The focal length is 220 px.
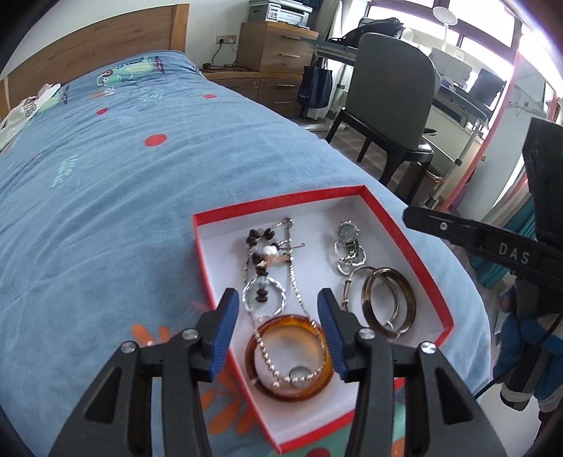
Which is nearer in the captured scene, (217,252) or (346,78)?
(217,252)

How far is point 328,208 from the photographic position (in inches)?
10.17

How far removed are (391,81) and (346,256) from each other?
0.82m

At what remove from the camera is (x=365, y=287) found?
19.3cm

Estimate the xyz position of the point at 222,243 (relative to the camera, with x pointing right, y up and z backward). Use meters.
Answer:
(-0.056, -0.007, -0.212)

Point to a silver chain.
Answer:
(262, 348)

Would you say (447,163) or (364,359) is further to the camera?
(447,163)

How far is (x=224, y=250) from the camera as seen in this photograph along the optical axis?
0.681ft

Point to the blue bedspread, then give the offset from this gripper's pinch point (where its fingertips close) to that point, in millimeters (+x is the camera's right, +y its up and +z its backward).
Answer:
(141, 211), offset (-162, 65, -86)

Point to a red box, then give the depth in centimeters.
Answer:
[282, 200], 21.7 centimeters

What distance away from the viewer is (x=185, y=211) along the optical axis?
0.748 ft

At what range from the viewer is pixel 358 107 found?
806mm

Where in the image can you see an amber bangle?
[299, 396]

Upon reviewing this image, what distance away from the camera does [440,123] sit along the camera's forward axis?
975 millimetres

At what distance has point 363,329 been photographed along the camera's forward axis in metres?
0.08

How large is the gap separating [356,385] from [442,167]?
1.44m

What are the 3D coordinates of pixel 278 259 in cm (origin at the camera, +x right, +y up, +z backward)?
(0.0, -2.3, -21.0)

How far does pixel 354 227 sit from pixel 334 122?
95.2 centimetres

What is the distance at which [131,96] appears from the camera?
496 millimetres

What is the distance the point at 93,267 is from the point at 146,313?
0.281ft

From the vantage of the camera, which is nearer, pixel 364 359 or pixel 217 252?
pixel 364 359

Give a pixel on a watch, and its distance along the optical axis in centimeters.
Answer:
(348,233), 23.1 centimeters

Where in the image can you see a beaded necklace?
(262, 253)
